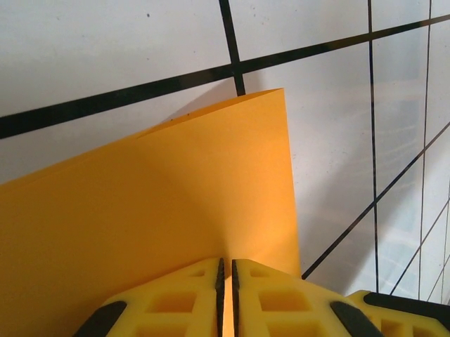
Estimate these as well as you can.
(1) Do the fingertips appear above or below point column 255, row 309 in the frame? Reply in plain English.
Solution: In the frame, the fingertips are above point column 255, row 309.
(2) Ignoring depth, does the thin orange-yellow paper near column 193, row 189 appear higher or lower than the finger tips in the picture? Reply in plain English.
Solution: The thin orange-yellow paper near column 193, row 189 is higher in the picture.
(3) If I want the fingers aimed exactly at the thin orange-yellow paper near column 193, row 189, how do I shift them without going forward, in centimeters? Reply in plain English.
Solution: The end effector points straight at the thin orange-yellow paper after shifting 1.0 centimeters left and 3.1 centimeters up.
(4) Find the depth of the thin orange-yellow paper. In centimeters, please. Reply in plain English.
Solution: Relative to the camera, the thin orange-yellow paper sits at a depth of 8.1 centimeters.
